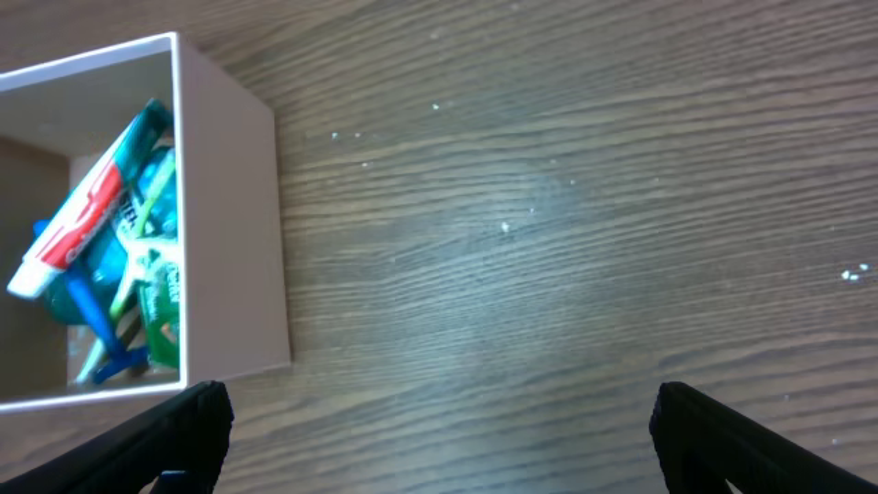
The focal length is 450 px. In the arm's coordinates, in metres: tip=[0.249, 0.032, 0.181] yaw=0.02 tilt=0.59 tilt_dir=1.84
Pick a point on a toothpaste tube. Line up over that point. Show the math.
Toothpaste tube: at (84, 213)
Going straight down, the gripper lands at: (484, 342)
Offset right in the picture ≈ -0.250 m
Offset up in the picture ≈ 0.080 m
Picture right, in the arm's axes = (cos(yaw), sin(yaw)) = (cos(0.02), sin(0.02)) = (1.000, 0.020)
Picture up, in the arm's axes = (-sin(yaw), cos(yaw)) = (-0.020, 1.000)
Move = offset right · picture right + offset up · picture up = -0.250 · (1.000, 0.020) + 0.080 · (-0.020, 1.000) = (-0.252, 0.075) m
Goal = tip + move = (0.249, 0.032) + (-0.252, 0.075) = (-0.003, 0.107) m
Distance to move = √((-0.252)² + 0.075²) = 0.263 m
Lined up before the move (within 0.02 m)? 0.263 ≥ 0.02, so no
